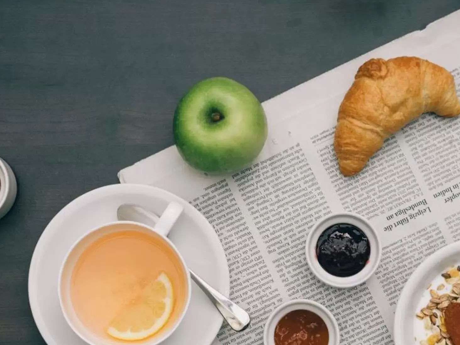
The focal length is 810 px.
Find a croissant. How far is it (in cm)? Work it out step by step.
Location: (388, 105)
Endpoints: (334, 145), (441, 66)
Span in pixels = sqrt((441 - 334)^2 + (145 - 66)^2) = 133 px
Real span ≈ 10.1 cm
Distance from the camera = focal length * real span / span in pixels = 810 * 10.1 / 133 = 61.5 cm
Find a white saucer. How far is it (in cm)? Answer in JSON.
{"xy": [193, 254], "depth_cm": 62.7}
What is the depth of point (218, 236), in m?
0.642
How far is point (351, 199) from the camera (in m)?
0.643
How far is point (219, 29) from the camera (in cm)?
64.5
